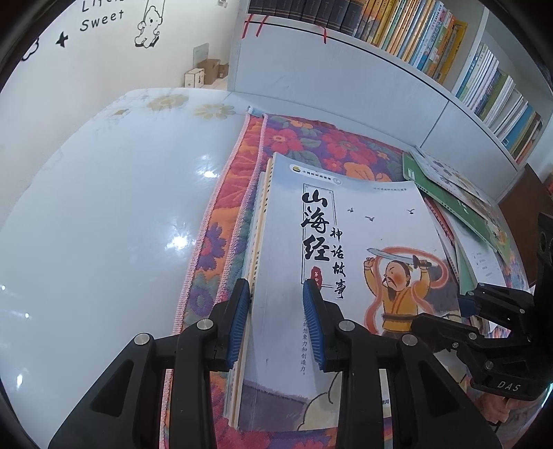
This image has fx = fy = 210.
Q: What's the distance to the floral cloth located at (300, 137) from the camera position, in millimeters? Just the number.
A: 279
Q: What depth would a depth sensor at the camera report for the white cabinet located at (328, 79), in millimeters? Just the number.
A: 349
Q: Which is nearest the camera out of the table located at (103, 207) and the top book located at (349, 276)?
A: top book
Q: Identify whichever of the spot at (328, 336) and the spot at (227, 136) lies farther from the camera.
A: spot at (227, 136)
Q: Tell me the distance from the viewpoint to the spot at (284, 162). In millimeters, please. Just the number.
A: 198
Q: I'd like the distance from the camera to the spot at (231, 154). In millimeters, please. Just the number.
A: 241
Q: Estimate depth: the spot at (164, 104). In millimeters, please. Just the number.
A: 320
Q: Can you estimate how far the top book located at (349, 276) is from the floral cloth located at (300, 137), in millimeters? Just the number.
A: 213
